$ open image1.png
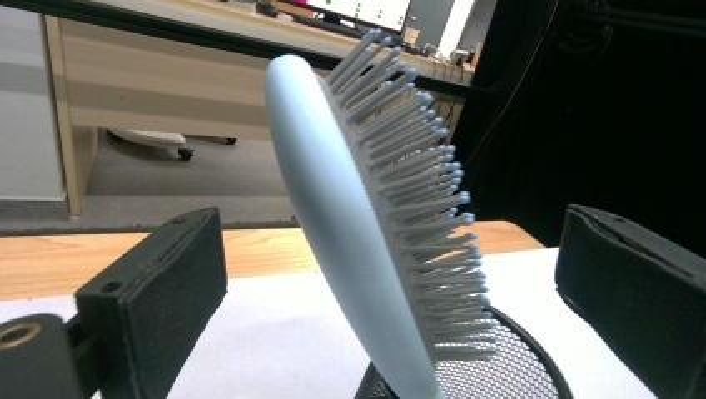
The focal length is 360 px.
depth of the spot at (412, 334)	9 centimeters.
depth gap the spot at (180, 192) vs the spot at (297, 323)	121 centimeters.
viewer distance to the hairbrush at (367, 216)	8 centimeters.
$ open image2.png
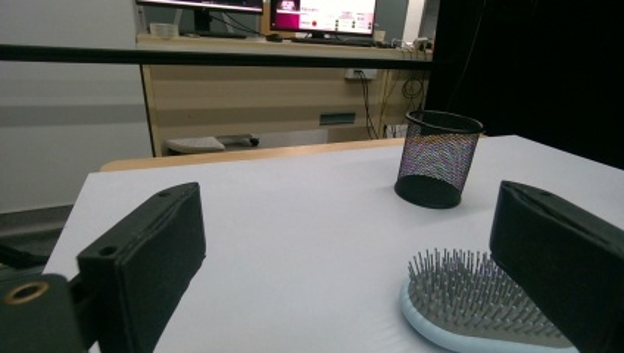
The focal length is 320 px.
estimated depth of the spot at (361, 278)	26 centimeters.
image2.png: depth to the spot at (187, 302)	23 centimeters.
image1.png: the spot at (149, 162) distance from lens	161 centimeters.
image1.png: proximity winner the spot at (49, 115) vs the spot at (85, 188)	The spot at (49, 115).
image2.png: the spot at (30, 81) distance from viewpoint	111 centimeters.
